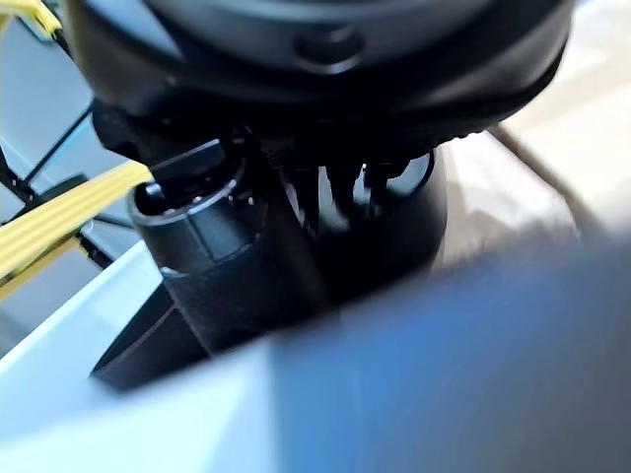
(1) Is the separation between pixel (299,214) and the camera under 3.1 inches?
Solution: no
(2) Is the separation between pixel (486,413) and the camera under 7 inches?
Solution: yes
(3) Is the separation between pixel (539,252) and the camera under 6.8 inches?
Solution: yes
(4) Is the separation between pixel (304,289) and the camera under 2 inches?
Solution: no
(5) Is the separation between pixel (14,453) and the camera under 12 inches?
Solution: yes
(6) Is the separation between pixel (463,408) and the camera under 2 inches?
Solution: no
